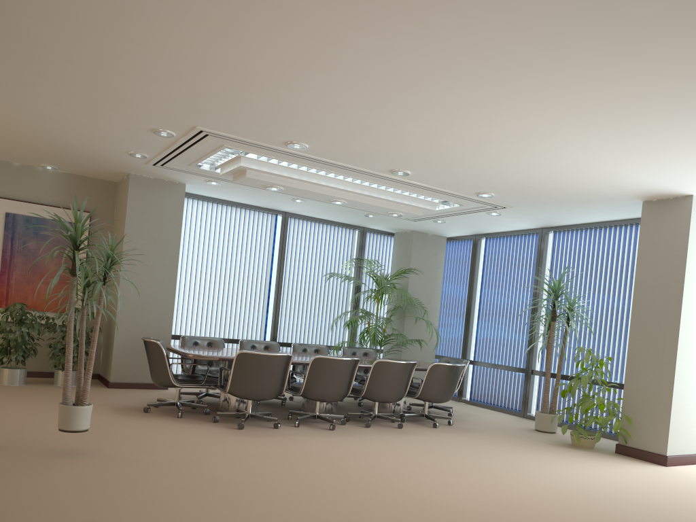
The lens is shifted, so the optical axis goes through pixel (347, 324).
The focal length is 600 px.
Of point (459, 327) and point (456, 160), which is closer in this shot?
point (456, 160)

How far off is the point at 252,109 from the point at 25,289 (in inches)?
206

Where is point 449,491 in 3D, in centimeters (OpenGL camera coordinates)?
(81, -133, -477)

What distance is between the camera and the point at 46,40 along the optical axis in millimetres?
4235

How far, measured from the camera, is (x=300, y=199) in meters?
9.08

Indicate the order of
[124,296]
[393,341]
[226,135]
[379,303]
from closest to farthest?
1. [226,135]
2. [124,296]
3. [393,341]
4. [379,303]

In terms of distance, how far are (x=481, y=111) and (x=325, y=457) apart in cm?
327

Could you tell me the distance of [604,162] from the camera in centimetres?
579

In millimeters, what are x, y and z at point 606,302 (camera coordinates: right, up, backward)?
(3721, 316, -8624)

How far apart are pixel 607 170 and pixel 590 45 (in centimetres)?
277

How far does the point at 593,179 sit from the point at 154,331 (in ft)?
20.1

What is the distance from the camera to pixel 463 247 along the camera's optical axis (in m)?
11.3

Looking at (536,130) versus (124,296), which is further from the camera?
(124,296)

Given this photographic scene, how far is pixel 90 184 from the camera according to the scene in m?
9.00

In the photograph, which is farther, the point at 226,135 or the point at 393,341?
the point at 393,341

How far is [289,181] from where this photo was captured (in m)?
7.41

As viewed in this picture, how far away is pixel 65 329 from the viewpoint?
8197 mm

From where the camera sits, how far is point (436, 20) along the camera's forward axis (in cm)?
343

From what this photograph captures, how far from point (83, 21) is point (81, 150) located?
3.84 m

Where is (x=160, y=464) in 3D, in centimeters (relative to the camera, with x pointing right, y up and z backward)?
(-148, -111, -474)

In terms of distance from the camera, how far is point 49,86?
17.0ft

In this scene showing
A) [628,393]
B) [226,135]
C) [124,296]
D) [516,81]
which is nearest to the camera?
[516,81]

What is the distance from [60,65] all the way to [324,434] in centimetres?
426
